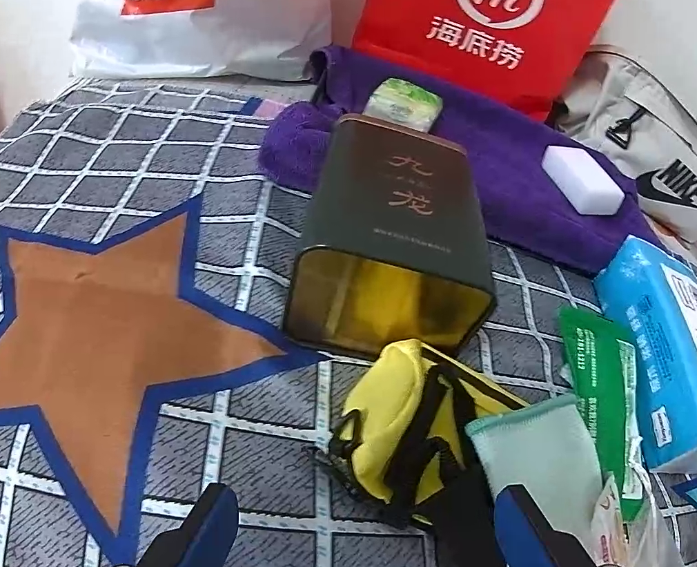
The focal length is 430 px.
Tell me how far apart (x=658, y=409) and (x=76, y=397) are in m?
0.31

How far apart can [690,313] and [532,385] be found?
136mm

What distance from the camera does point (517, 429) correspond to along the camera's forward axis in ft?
0.52

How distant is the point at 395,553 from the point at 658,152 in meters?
0.53

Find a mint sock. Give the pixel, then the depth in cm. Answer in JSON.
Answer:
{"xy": [533, 446], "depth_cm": 15.4}

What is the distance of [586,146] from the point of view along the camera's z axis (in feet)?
1.43

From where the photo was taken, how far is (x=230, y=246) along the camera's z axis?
21.8 centimetres

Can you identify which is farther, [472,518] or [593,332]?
[593,332]

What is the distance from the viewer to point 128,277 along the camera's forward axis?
7.46 inches

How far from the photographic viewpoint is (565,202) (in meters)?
0.37

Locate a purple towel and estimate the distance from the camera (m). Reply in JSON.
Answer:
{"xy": [512, 177], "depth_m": 0.360}

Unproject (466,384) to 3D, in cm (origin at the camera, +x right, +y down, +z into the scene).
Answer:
(5.1, 4.2, 17.5)

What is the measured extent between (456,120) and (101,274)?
35.3 cm

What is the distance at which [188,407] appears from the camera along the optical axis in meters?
0.16

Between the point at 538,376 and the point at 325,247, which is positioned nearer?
the point at 325,247

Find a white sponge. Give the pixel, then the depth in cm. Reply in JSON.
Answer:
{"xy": [581, 177], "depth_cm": 35.7}

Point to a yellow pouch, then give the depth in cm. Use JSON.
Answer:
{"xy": [401, 425], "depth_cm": 14.7}

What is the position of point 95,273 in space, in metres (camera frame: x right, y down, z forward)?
(-0.126, -0.012, 0.187)

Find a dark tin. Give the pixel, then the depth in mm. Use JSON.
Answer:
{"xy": [395, 253], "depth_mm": 155}

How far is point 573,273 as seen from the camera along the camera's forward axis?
0.30m

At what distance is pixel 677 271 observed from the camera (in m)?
0.25

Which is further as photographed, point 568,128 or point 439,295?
point 568,128
